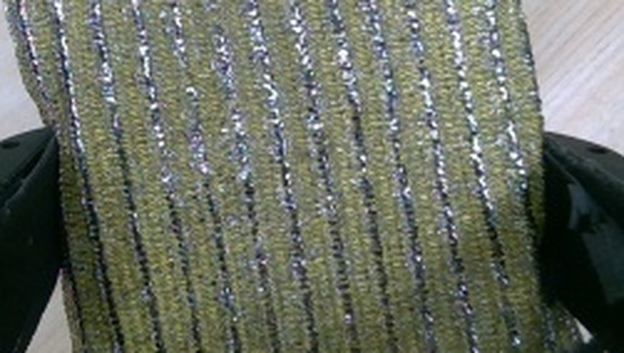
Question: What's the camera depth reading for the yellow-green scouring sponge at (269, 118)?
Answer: Approximately 9.1 cm

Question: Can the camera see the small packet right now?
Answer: Nope

